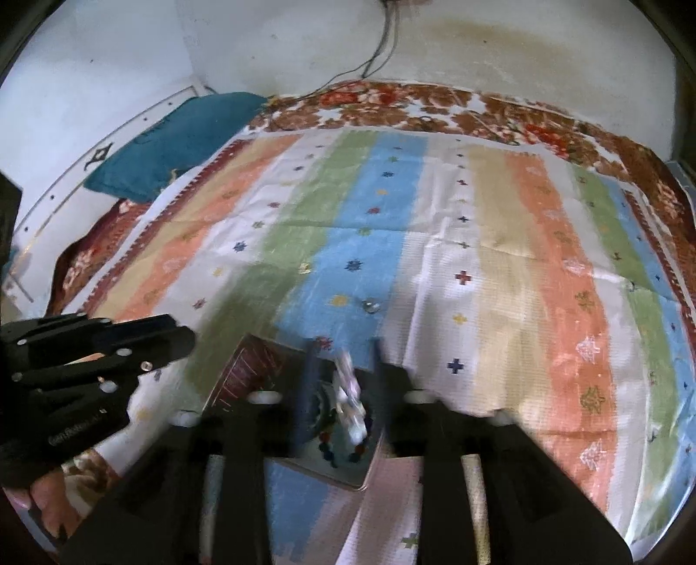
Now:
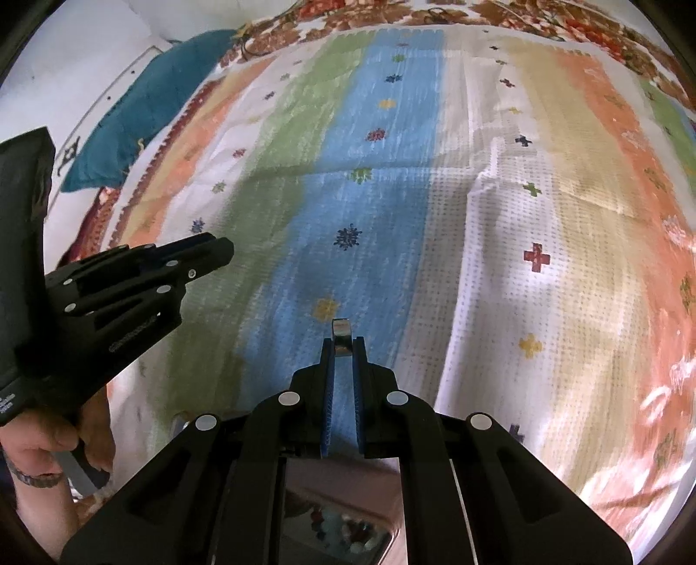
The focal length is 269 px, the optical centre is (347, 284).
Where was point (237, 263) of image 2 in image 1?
[275, 273]
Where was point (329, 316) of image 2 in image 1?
[341, 304]
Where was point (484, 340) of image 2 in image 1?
[433, 316]
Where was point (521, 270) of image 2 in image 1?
[454, 284]
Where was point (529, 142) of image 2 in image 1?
[466, 220]
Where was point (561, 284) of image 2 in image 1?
[478, 291]
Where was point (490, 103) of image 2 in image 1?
[447, 196]
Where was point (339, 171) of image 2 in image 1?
[351, 228]
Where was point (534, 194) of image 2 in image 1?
[464, 247]
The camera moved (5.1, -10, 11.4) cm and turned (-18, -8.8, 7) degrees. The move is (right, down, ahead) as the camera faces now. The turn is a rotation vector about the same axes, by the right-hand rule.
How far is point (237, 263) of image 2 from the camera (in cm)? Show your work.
Same point in image 1: (275, 273)
Lens distortion: too large to triangulate
Depth by eye ~ 23.2 cm
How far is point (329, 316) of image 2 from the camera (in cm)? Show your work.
Same point in image 1: (341, 304)
Lens distortion: small
With the camera's turn undone = (341, 304) rotated by (18, 8.8, -7) degrees = (380, 216)
Shift in y = 216 - 316 = -100 px
Pixels from centre = 216 - 284 = -68 px
Depth = (focal length * move down - pixels from centre * move ahead) / shift = (269 * (-10) - (-68) * 11.4) / (-100) = (-2690 - (-775.2)) / (-100) = -1914.8 / (-100) = 19.1 cm
